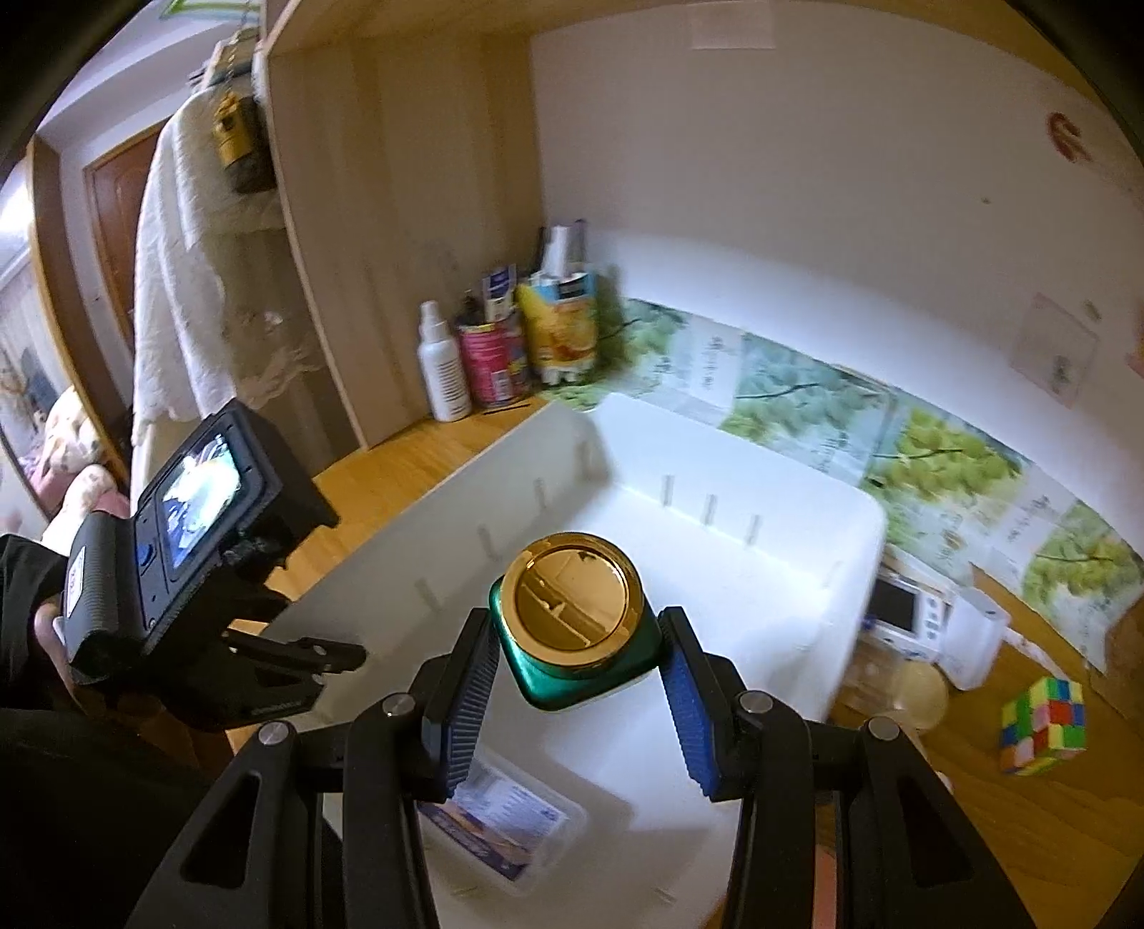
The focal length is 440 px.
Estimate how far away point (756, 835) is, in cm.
4.3
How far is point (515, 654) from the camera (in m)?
0.096
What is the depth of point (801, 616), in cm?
28.3
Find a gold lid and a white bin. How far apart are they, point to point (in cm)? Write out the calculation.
Gold lid: at (570, 592), depth ≈ 9.5 cm
White bin: at (764, 547), depth ≈ 32.0 cm
Difference in the image plane ≈ 14.7 cm
Depth difference = 32.0 - 9.5 = 22.5 cm
Straight-line distance = √(difference in the image plane² + depth difference²) = √(14.7² + 22.5²) = 26.9 cm
